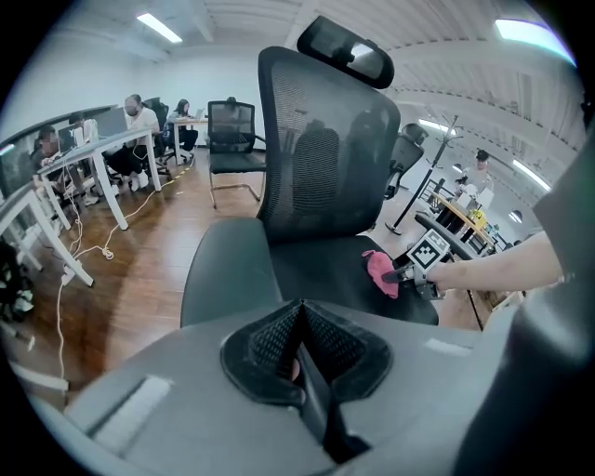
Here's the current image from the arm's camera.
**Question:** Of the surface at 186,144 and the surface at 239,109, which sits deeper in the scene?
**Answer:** surface at 186,144

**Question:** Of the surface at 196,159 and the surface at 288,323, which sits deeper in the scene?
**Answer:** surface at 196,159

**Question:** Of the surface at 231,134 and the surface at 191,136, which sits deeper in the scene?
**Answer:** surface at 191,136

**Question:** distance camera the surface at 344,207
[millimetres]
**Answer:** 426

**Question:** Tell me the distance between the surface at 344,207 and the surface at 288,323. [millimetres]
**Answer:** 401

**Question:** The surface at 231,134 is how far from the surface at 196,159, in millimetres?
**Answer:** 1626

